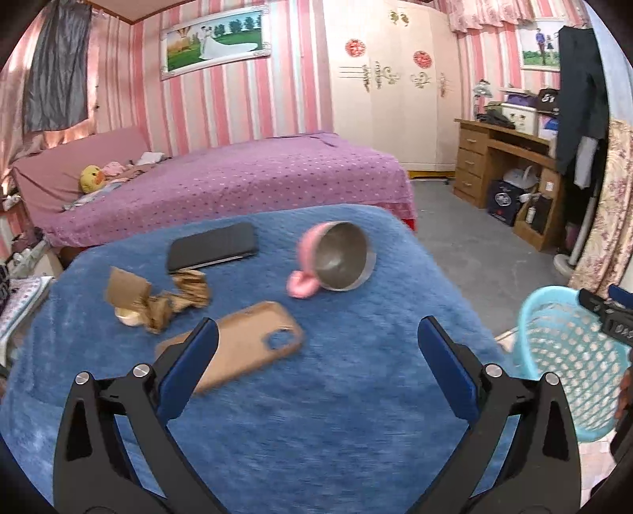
The camera sees the point at <317, 94> at a depth of 2.4 m.
Of the point at <379, 108> and the point at <198, 389>, the one sitting further away is the point at <379, 108>.
In this image, the depth of the point at <287, 119> is roughly 2.5 m.
The segment joining the point at <401, 336> and the point at <287, 119> has a length of 2.9 m.
The camera sees the point at <324, 42> at a depth of 1.7 m.
The camera depth at the point at <401, 336> is 0.2 m.
The estimated depth of the point at <122, 157> from the camera is 1.8 m.
